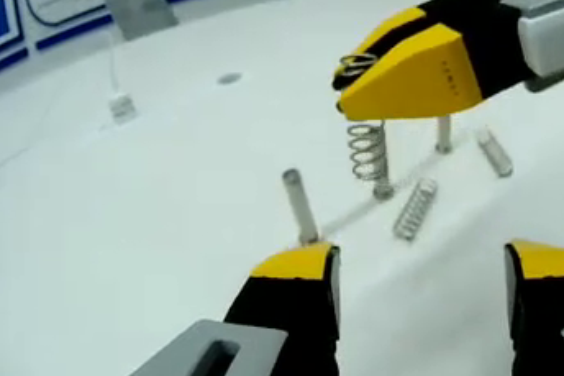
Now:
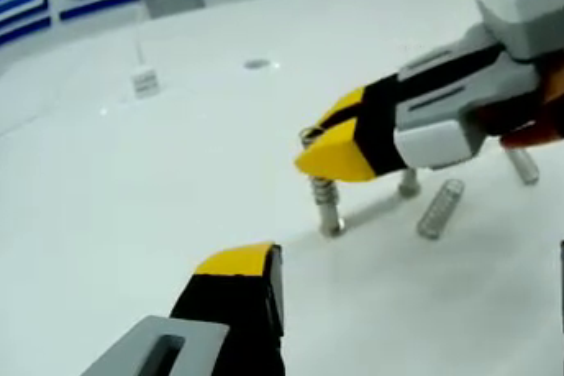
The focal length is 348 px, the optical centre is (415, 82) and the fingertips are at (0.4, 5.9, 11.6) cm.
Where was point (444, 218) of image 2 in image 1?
[419, 218]
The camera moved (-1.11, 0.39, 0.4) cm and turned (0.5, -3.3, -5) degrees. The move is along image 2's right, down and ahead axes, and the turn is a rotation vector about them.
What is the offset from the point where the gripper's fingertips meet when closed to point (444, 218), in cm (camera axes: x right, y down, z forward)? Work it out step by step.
Same point in image 1: (419, 218)
Lens distortion: too large to triangulate
Depth by eye ~ 22.4 cm
Right of the camera ~ 2.0 cm
Down from the camera ~ 9.3 cm
Offset = (right, down, depth) - fingertips = (2.0, 9.3, 22.4) - (0.4, 5.9, 11.6) = (1.6, 3.4, 10.8) cm
Between the fingers? no
